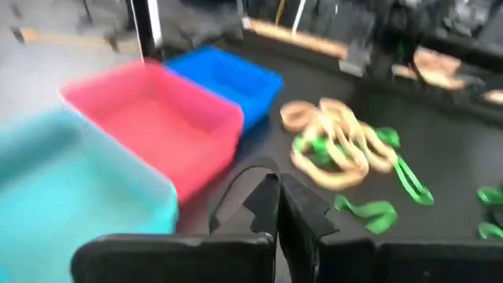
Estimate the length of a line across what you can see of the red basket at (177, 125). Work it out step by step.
Physical span ≈ 19.4 cm
Edges: (115, 71), (224, 167)
Apparent span = √((224 - 115)² + (167 - 71)²) = 145 px
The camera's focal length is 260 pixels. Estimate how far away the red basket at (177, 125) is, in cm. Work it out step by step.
Distance from the camera = focal length · physical span / apparent span = 260 · 19.4 / 145 = 34.8 cm
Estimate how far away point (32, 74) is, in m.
1.835
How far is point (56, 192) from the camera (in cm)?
26.4
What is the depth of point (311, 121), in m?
0.393
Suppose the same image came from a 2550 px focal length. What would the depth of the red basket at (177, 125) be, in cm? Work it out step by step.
Distance from the camera = focal length · physical span / apparent span = 2550 · 19.4 / 145 = 341.2 cm
